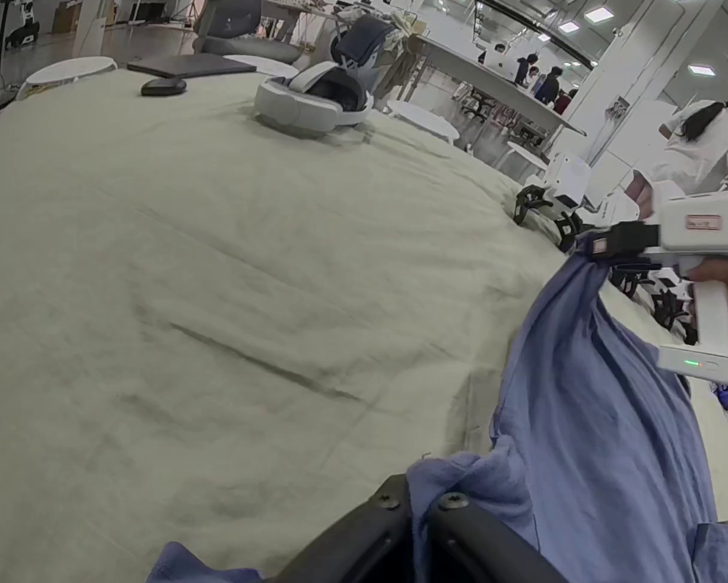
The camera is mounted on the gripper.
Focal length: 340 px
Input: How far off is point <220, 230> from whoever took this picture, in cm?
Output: 29.3 cm
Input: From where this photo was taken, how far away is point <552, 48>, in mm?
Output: 4969 mm
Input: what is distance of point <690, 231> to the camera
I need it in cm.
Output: 21.3 cm
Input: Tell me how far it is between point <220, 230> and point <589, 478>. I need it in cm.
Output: 39.2 cm
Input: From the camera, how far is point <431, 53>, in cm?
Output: 177.0 cm
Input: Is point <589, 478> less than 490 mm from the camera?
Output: yes
